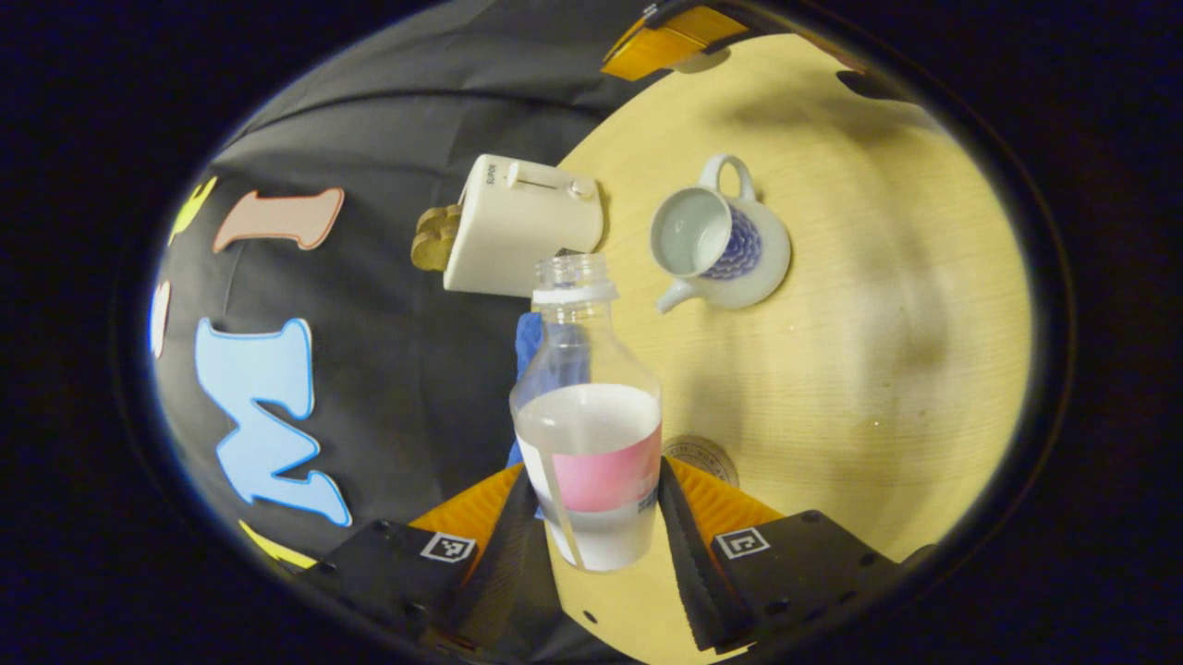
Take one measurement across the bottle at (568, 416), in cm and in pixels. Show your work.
Real span ≈ 5.2 cm
Edge pixels: (514, 428), (660, 397)
Span in the image = sqrt((660 - 514)^2 + (428 - 397)^2) = 149 px
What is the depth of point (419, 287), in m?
0.388
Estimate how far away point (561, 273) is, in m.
0.094
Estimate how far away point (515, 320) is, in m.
0.476
